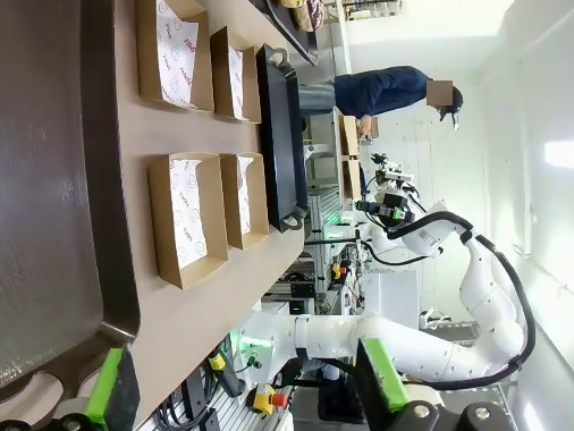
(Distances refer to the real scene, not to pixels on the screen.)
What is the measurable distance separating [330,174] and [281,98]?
180.8 centimetres

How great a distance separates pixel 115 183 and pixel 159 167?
0.316 ft

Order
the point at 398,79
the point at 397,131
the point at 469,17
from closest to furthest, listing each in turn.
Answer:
the point at 398,79 → the point at 469,17 → the point at 397,131

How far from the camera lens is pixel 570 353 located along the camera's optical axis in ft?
8.596

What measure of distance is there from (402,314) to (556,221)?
1.652 meters

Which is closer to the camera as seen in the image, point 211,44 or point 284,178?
point 211,44

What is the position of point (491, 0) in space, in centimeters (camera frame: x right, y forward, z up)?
(211.4, 341.3, 216.5)

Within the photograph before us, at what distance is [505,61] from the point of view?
142.33 inches

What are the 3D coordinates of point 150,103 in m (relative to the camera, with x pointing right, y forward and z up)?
(-0.148, 0.420, 0.123)

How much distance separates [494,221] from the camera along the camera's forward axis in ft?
13.923

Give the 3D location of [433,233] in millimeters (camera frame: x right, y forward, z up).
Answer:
(365, 976, -43)

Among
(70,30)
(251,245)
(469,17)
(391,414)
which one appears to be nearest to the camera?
(391,414)

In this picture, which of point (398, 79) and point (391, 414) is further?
point (398, 79)

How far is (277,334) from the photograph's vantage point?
1.003m

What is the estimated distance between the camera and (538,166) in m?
3.263

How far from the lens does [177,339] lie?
0.455 m

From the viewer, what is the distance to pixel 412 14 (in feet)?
12.017

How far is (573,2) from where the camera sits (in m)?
2.263

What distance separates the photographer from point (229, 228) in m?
0.588

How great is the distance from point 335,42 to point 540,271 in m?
2.836

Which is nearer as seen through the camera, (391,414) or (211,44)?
(391,414)

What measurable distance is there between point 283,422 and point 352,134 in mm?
1586

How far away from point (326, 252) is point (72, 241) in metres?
2.269
